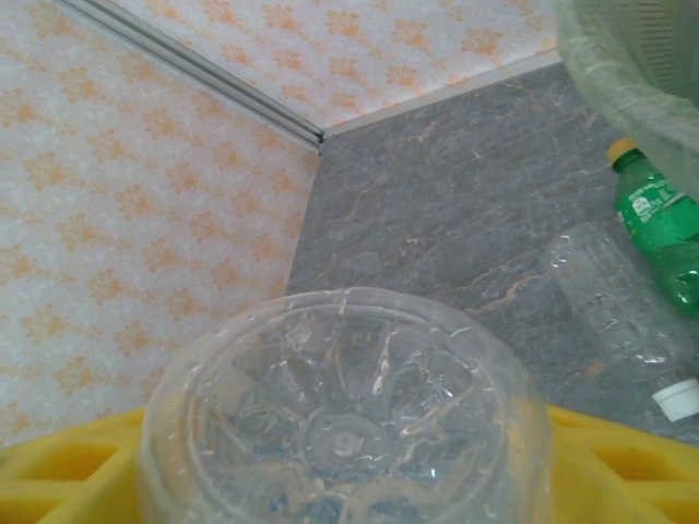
- Depth to the white cap near (678, 401), please. Give it in inches.
- 11.8 inches, roughly.
- Estimate how far the white cap near (678, 401) lies from the surface at (60, 198) in the physical scene. Give it in inches.
- Around 30.3 inches.
- Report the depth value at the surface at (522, 84). Give it in inches.
- 21.0 inches or so.
- Tell me the distance between the surface at (469, 262) and the surface at (626, 92). Give it in inches.
- approx 14.9 inches
- Looking at this photo, what's the depth of the surface at (626, 92) (inches)?
- It's 5.7 inches away.
